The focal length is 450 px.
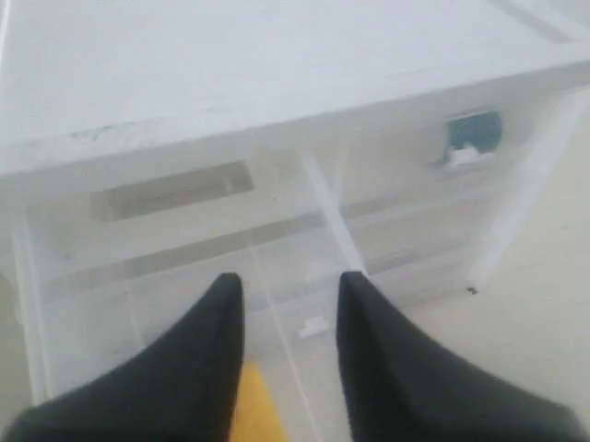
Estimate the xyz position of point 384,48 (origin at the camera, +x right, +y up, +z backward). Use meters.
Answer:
(0.056, 0.093, -0.279)

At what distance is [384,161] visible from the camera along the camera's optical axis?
27.5 centimetres

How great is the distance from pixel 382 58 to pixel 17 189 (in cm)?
20.1

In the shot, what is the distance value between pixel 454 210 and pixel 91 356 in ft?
0.892

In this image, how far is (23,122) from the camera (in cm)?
21.3

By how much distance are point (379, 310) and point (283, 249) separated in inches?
8.74

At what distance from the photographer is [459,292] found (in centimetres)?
42.9

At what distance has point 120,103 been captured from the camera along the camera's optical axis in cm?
22.9

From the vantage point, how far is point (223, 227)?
0.919ft

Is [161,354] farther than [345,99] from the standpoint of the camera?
No

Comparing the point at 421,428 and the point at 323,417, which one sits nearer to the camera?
the point at 421,428

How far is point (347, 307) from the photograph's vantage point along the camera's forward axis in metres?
0.115

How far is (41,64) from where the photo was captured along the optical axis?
256mm

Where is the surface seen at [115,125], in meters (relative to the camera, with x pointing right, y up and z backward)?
(-0.081, 0.034, -0.209)

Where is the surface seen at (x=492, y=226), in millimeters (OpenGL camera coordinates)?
(158, -20, -363)

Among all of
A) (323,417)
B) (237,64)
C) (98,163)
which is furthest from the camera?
(323,417)

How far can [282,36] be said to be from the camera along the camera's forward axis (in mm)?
289

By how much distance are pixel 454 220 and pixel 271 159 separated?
16.9cm

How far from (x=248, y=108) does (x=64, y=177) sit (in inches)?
3.44

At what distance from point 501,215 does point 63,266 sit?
30.4 cm

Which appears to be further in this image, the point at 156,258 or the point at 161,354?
the point at 156,258

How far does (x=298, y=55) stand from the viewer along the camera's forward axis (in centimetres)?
27.2

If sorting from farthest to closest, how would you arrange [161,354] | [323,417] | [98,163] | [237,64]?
[323,417] → [237,64] → [98,163] → [161,354]
